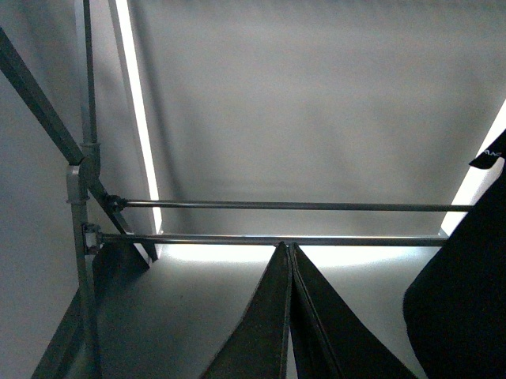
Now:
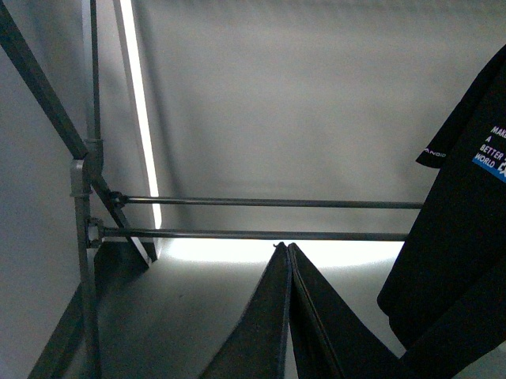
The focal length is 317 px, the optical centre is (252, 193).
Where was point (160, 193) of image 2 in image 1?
[160, 195]
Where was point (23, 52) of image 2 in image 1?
[10, 58]
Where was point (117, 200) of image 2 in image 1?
[115, 203]
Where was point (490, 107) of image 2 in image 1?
out of view
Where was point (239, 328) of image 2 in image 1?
on the gripper
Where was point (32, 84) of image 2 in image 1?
[22, 91]
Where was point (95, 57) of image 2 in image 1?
[89, 59]
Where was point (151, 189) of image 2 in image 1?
[151, 191]
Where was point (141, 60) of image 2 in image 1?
[138, 59]
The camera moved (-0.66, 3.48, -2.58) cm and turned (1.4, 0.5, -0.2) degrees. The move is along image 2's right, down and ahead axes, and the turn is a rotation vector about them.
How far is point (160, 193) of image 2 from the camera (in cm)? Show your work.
Same point in image 1: (160, 195)
Lens distortion: small
Without the rotation = (160, 195) rotated by (-1.4, -0.5, 0.2) degrees = (157, 202)
Shift in y = 202 − 193 = 9 px, too small to triangulate
Depth by eye ≈ 137.8 cm
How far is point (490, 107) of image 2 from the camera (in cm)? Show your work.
Same point in image 1: out of view, so can't triangulate
Depth by eye ≈ 60.5 cm
